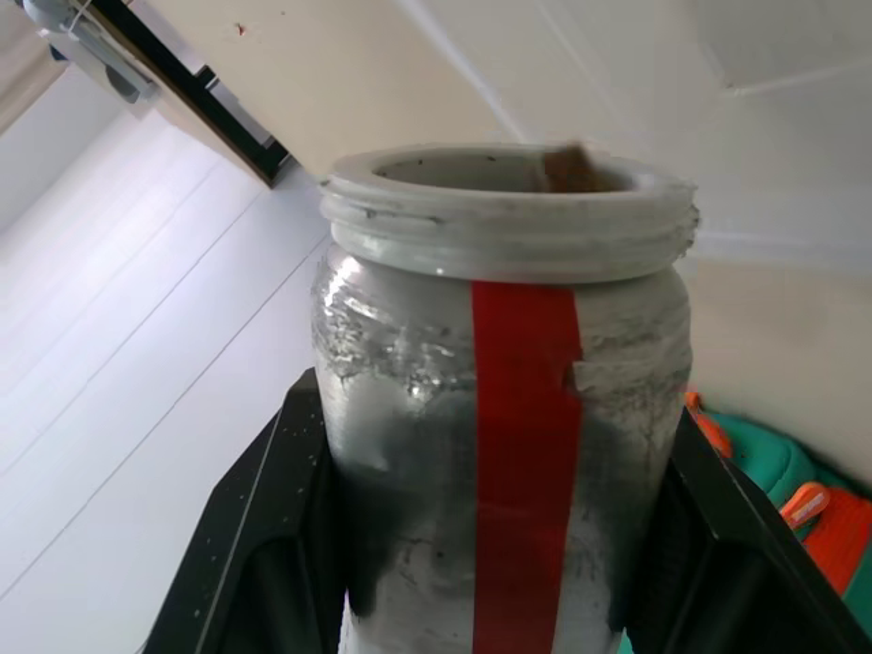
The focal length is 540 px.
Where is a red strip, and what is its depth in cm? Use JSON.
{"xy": [527, 341], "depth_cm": 5.5}
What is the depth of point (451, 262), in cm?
5.5
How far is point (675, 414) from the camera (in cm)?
6.3
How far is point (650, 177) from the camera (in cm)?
6.9
